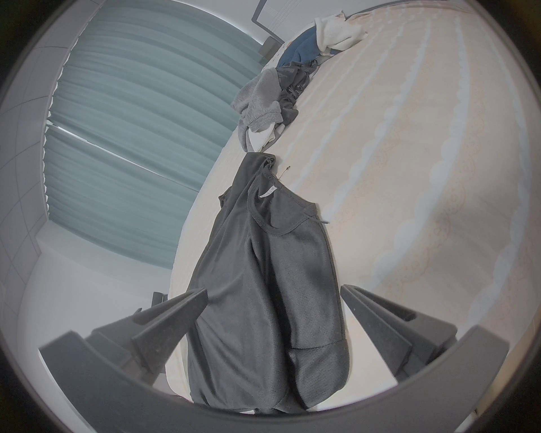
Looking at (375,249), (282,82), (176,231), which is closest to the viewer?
(375,249)

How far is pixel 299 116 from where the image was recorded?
0.273m

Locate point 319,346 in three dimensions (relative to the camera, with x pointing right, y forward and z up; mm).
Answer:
(41, 93, -108)

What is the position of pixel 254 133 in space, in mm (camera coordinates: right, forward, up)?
(-38, 328, 204)

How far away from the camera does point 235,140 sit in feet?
2.609

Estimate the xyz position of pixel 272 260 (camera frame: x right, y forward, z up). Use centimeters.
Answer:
(0.4, 18.1, -5.6)

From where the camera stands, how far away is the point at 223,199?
411mm

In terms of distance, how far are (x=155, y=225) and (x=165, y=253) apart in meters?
0.568

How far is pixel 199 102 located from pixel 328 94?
142.2cm

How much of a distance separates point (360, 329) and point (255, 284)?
0.118 metres

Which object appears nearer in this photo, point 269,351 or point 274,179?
point 269,351

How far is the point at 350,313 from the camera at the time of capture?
9.4 cm

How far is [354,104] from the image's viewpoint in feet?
0.524

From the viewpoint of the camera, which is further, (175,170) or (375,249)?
(175,170)

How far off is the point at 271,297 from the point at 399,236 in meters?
0.142

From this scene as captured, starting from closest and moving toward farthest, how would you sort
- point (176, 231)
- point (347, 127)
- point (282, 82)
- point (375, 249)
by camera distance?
1. point (375, 249)
2. point (347, 127)
3. point (282, 82)
4. point (176, 231)

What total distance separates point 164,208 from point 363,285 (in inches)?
79.77

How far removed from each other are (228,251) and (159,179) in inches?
64.84

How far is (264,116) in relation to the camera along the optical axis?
0.269 metres

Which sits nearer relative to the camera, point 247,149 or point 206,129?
point 247,149

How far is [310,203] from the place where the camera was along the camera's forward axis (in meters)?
0.169

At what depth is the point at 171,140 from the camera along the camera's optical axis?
3.892 ft

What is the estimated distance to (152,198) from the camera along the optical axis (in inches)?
56.78
